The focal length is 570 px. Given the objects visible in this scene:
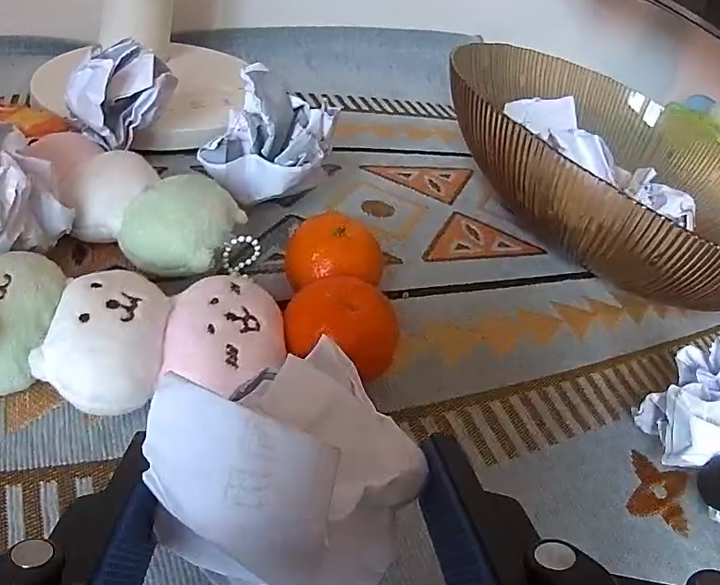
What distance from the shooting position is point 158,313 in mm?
164

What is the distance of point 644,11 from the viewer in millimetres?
574

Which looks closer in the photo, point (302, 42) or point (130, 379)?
point (130, 379)

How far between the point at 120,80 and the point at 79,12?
19.5 centimetres

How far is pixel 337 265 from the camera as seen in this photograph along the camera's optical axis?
210mm

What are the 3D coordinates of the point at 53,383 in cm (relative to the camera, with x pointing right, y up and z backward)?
(-8.8, -2.7, -14.6)

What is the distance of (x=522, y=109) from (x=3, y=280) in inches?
12.71

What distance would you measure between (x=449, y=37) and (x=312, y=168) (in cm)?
34.1

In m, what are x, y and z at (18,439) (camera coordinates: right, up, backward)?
(-0.101, -0.045, -0.145)

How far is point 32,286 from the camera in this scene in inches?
6.08

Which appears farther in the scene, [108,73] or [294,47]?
[294,47]

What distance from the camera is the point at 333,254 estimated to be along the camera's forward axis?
0.211 metres

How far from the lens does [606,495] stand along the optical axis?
0.626 ft

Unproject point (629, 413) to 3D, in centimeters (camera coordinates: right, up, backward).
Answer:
(12.1, -5.2, -22.9)

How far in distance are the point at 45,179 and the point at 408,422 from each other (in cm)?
15.9

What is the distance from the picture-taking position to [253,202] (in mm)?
258

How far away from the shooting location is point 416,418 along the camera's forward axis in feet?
0.646

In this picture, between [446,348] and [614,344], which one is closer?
[446,348]

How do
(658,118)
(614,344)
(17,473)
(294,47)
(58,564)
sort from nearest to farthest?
1. (58,564)
2. (17,473)
3. (614,344)
4. (658,118)
5. (294,47)

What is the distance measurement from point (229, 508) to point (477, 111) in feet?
0.786

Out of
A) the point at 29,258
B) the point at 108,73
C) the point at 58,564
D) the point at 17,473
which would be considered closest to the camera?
the point at 58,564

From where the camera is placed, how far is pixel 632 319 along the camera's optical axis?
287 mm

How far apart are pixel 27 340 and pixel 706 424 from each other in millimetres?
226
